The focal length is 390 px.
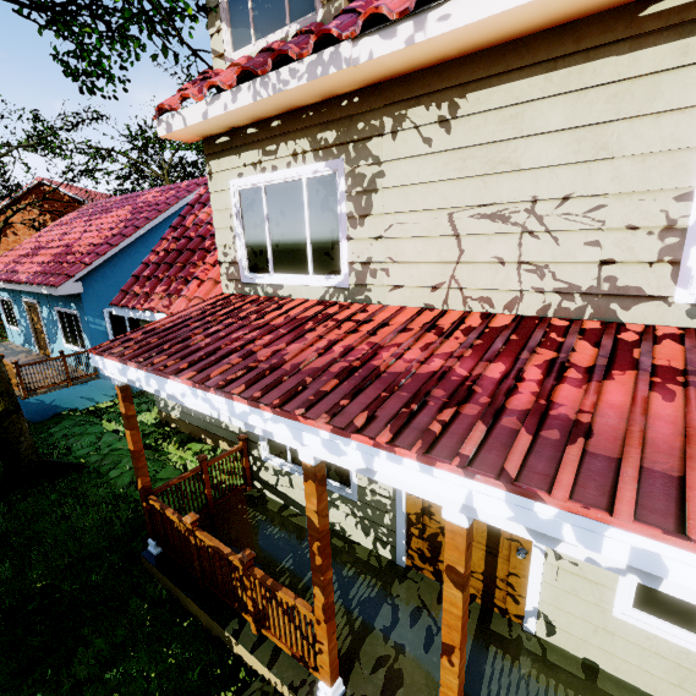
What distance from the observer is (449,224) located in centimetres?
378

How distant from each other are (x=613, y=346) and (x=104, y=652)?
246 inches

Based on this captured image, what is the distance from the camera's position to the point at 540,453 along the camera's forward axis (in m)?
2.03

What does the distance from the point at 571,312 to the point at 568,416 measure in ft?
4.68

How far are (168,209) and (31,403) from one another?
712cm

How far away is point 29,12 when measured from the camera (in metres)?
6.46

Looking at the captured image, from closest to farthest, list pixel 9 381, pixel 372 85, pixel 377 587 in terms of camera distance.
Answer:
1. pixel 372 85
2. pixel 377 587
3. pixel 9 381

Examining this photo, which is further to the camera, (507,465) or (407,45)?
(407,45)

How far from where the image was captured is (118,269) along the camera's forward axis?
1231 centimetres

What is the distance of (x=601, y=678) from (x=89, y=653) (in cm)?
563

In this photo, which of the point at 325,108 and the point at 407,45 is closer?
the point at 407,45

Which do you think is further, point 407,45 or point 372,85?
point 372,85

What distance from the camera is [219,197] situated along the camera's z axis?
570 cm

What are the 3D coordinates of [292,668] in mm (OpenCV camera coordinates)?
(-574, 3342, 4005)

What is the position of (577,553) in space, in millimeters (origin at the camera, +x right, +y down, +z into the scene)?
(1066, 954, 1800)

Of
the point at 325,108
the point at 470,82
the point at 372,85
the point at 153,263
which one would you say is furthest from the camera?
the point at 153,263

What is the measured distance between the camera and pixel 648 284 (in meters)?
2.98

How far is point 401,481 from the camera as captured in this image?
2.34m

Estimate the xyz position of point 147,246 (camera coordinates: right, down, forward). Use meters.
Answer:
(-6.61, -3.33, 12.94)

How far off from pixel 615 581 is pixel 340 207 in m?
4.66

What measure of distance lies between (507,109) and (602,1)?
80 centimetres

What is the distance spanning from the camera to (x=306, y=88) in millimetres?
3946

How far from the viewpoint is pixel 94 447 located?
31.2 ft
